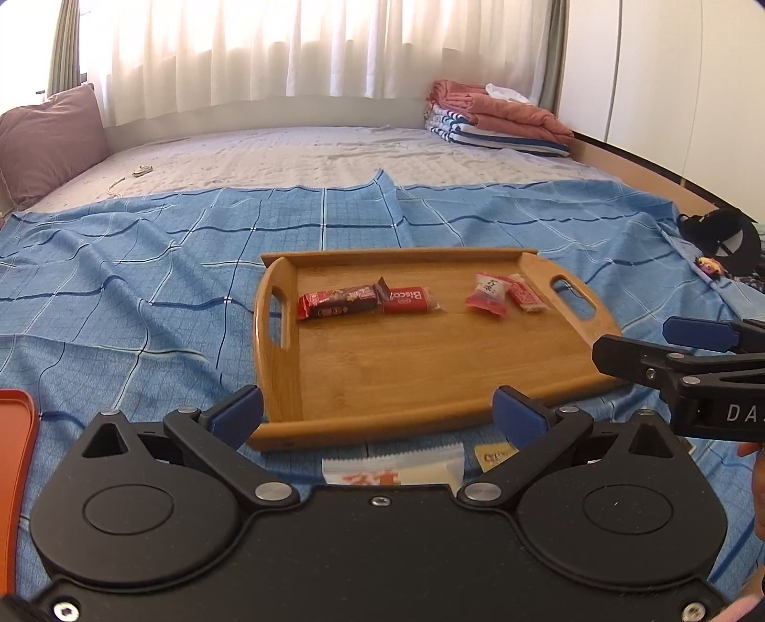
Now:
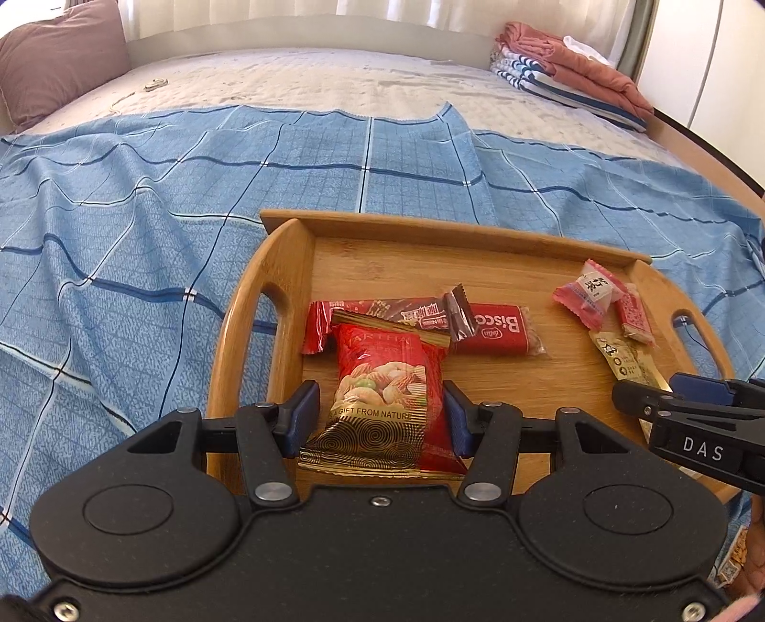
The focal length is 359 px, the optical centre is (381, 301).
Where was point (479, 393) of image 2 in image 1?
[400, 331]
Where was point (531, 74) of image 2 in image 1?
[458, 127]
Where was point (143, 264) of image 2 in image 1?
[188, 291]
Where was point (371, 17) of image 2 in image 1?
[316, 95]
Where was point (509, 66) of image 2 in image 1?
[440, 122]
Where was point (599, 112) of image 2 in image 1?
[522, 148]
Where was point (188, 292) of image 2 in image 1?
[226, 298]
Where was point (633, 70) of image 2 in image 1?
[553, 100]
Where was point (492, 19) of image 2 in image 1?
[422, 81]
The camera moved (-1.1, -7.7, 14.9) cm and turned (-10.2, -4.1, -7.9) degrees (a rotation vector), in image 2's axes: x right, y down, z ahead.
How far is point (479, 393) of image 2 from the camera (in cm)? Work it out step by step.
In image 1: (400, 331)
Lens distortion: small
With the camera's turn undone = (400, 331) rotated by (10.2, 4.1, 7.9) degrees = (426, 271)
Parallax in y = 271 - 393 = -122 px
Pixels from centre = 271 - 301 = -30 px
Depth = (focal length * move down - pixels from centre * move ahead) / parallax = (359 * (-7.7) - (-30) * 14.9) / (-122) = (-2764.3 - (-447)) / (-122) = -2317.3 / (-122) = 19.0 cm
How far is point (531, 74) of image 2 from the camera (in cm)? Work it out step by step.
In image 1: (458, 127)
Lens distortion: too large to triangulate
Depth ≈ 90.9 cm
